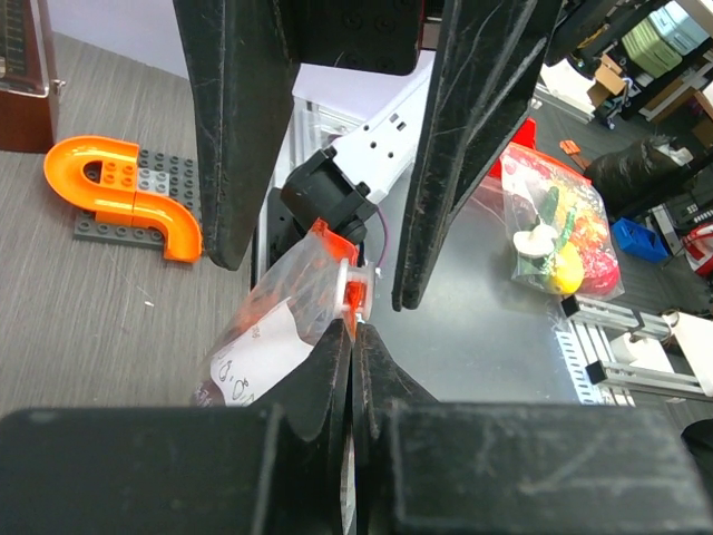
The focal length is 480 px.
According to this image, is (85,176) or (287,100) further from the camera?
(85,176)

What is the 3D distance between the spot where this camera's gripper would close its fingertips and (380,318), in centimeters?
43.5

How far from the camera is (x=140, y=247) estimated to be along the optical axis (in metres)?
0.48

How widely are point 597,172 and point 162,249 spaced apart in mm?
3137

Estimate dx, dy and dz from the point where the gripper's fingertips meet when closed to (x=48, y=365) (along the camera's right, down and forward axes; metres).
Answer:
(-0.244, 0.059, 0.234)

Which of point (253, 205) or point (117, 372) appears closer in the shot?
point (253, 205)

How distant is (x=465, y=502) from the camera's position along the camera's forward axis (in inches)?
1.18

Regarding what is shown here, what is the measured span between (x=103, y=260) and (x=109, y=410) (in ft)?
1.56

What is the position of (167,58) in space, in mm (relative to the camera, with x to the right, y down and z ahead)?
(-252, -279, 640)

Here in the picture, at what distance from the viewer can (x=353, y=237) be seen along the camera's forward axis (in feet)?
1.51

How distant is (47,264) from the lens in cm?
42.7

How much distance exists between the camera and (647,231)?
3.05m

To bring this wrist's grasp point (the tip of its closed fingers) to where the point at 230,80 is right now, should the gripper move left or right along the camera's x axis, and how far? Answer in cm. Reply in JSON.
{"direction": "left", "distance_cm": 2.6}

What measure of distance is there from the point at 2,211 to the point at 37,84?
0.12 metres

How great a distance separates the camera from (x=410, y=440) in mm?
33

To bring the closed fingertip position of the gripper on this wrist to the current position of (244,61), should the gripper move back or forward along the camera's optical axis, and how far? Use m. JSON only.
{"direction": "back", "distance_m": 0.037}

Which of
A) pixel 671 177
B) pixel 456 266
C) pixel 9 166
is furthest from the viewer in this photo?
pixel 671 177

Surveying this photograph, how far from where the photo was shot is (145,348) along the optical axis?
1.402ft

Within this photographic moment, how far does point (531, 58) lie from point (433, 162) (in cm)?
5.7

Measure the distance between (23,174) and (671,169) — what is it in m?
3.11

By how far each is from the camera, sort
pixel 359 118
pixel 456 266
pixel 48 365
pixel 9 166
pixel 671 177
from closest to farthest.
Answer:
pixel 48 365
pixel 9 166
pixel 456 266
pixel 359 118
pixel 671 177

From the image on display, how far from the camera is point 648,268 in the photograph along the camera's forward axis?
2.89 m

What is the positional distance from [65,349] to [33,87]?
0.24 m

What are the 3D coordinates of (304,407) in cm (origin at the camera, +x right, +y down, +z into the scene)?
(-0.9, 2.3, 8.0)

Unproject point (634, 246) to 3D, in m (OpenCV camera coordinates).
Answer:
(1.685, -0.125, 2.895)

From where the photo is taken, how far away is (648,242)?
2.96 meters

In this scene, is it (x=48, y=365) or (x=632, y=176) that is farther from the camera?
(x=632, y=176)
